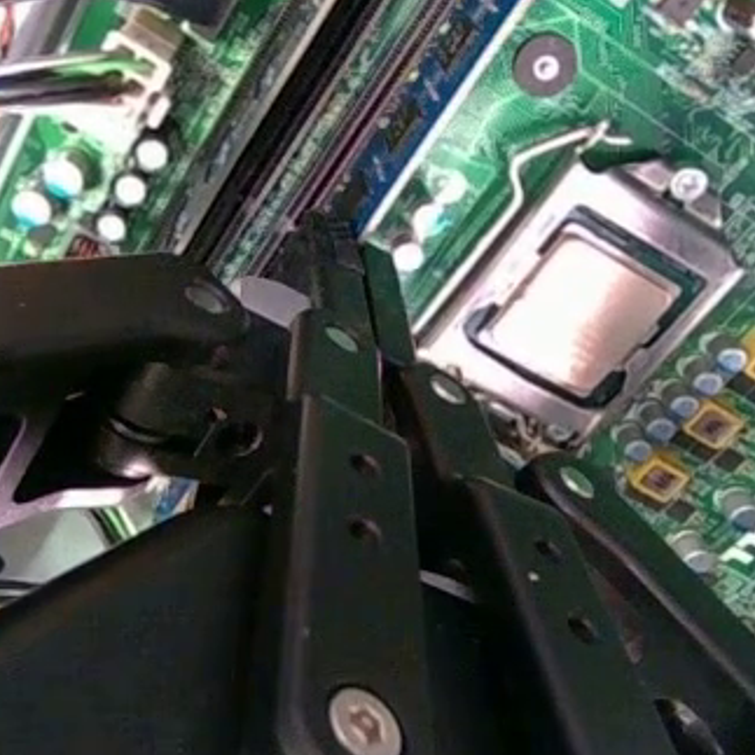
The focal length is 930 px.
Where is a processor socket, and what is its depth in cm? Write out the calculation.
Pixel: (578, 298)
Endpoints: (491, 397), (664, 201)
Size in pixels = sqrt((664 - 491)^2 + (397 - 201)^2) = 261 px
Physical size ≈ 5.6 cm
Depth = focal length * physical size / size in pixels = 930 * 5.6 / 261 = 20.0 cm
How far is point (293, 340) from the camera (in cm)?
12.4
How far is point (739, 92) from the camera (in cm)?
17.7
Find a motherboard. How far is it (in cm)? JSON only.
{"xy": [660, 104], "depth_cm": 17.9}
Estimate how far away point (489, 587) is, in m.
0.093
